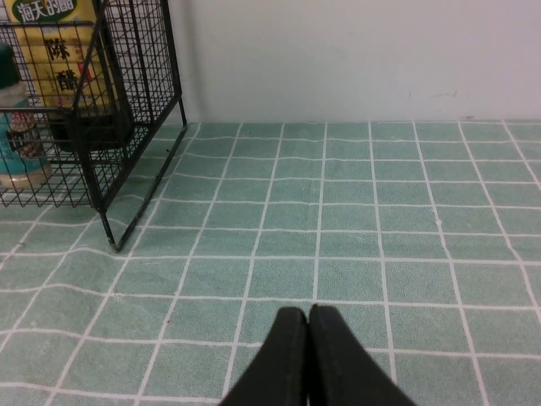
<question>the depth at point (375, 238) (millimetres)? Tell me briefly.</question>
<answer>407mm.</answer>
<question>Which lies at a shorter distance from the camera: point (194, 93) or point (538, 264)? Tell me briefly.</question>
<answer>Closer: point (538, 264)</answer>
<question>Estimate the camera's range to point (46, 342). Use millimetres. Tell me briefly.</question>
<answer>That's 337mm.</answer>
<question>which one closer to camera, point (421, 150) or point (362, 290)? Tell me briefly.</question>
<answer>Point (362, 290) is closest.</answer>
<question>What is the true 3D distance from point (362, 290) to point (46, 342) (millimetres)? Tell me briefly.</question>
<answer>Best guess: 212mm.</answer>
